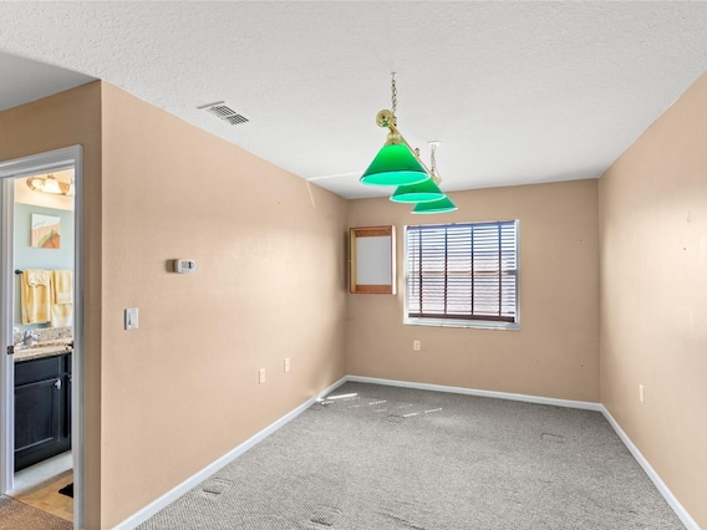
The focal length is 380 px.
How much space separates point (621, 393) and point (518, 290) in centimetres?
141

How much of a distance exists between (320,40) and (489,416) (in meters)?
3.66

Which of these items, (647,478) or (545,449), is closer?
(647,478)

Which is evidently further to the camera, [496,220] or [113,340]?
[496,220]

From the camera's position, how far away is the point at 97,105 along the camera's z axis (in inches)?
81.6

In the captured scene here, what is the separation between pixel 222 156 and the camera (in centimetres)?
295

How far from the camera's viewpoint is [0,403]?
250 centimetres

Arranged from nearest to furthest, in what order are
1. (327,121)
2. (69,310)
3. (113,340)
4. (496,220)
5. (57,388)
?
(113,340) → (327,121) → (57,388) → (69,310) → (496,220)

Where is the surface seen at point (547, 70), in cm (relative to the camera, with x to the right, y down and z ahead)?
(98, -98, 189)

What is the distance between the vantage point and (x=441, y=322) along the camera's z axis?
15.4ft

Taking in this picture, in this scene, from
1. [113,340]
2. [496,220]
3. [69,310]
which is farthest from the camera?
[496,220]

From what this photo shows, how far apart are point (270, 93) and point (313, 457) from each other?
8.68 feet

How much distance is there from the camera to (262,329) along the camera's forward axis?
3.40 meters

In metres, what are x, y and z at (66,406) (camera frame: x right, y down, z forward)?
(-2.31, 1.14, 3.11)

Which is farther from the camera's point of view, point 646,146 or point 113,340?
point 646,146

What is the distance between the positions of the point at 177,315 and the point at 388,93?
1921 millimetres

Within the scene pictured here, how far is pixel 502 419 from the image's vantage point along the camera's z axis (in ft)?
12.3

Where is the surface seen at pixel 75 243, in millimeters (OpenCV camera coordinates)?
(-1537, -121, 2136)

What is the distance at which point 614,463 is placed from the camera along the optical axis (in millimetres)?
2858

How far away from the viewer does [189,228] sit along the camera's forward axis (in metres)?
2.64

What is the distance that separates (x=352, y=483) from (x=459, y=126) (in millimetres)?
2598

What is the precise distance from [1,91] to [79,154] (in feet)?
1.86

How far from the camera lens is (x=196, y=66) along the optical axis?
6.23ft
